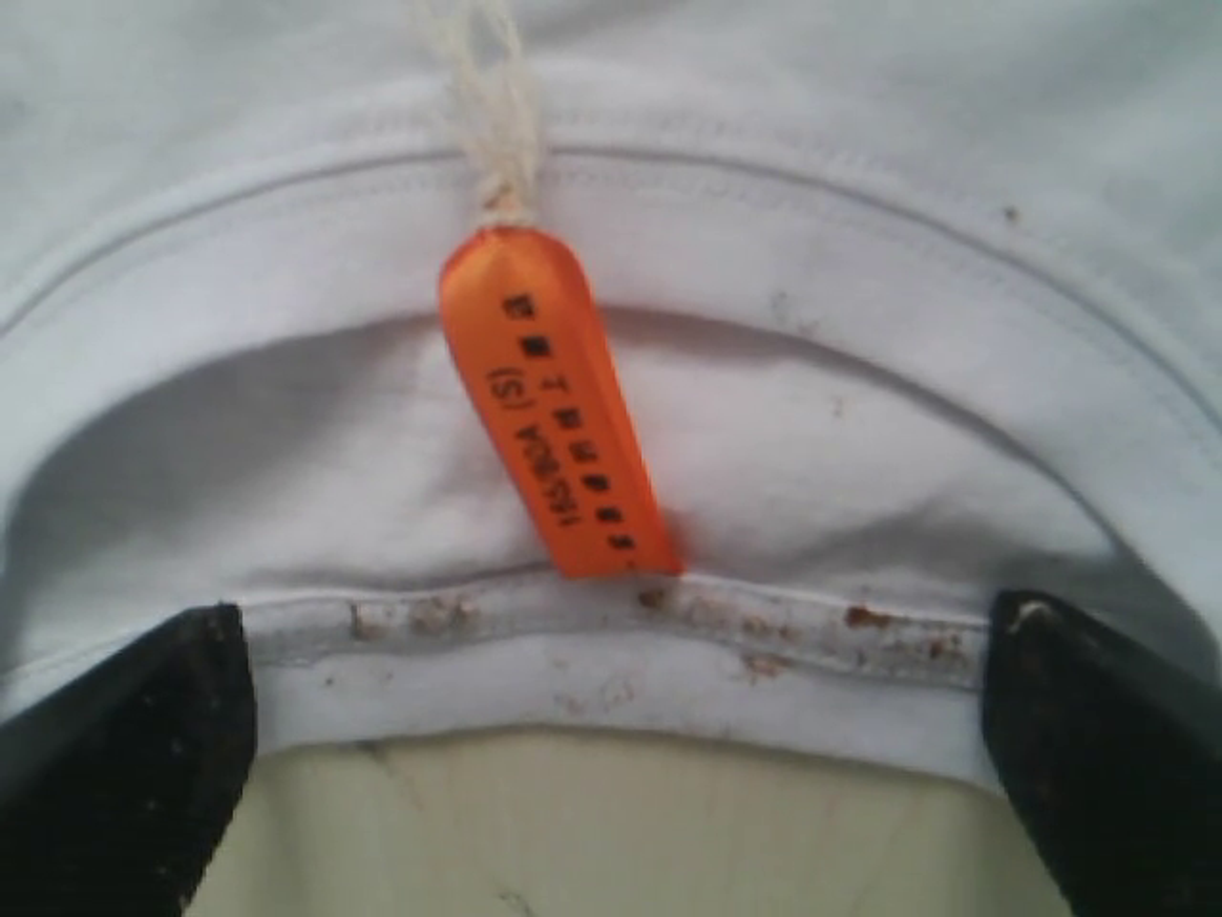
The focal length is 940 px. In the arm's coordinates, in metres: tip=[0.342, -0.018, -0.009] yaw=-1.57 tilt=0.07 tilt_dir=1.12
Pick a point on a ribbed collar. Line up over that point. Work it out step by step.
Ribbed collar: pixel (631, 660)
Going straight down, the gripper lands at: (623, 632)
Error right in the picture ≈ 0.001 m
Error up in the picture ≈ -0.005 m
Picture right, in the arm's axes = (cos(yaw), sin(yaw)) = (cos(-1.57), sin(-1.57)) = (0.001, -1.000)
Picture up, in the arm's axes = (-sin(yaw), cos(yaw)) = (1.000, 0.001)
Move = error right · picture right + error up · picture up = 0.001 · (0.001, -1.000) + (-0.005) · (1.000, 0.001) = (-0.005, -0.001) m
Target = tip + move = (0.342, -0.018) + (-0.005, -0.001) = (0.337, -0.019) m
Length of the move = √((-0.005)² + (-0.001)²) = 0.005 m
Lined up before the move (within 0.02 m)? 0.005 < 0.02, so yes
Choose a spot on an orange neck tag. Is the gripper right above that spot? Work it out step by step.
Orange neck tag: pixel (556, 409)
Going straight down, the gripper lands at: (623, 632)
Error right in the picture ≈ -0.007 m
Error up in the picture ≈ 0.036 m
Picture right, in the arm's axes = (cos(yaw), sin(yaw)) = (cos(-1.57), sin(-1.57)) = (0.001, -1.000)
Picture up, in the arm's axes = (-sin(yaw), cos(yaw)) = (1.000, 0.001)
Move = error right · picture right + error up · picture up = -0.007 · (0.001, -1.000) + 0.036 · (1.000, 0.001) = (0.036, 0.007) m
Target = tip + move = (0.342, -0.018) + (0.036, 0.007) = (0.378, -0.011) m
Length of the move = √(0.036² + 0.007²) = 0.037 m
Lined up (within 0.02 m)? 0.037 ≥ 0.02, so no
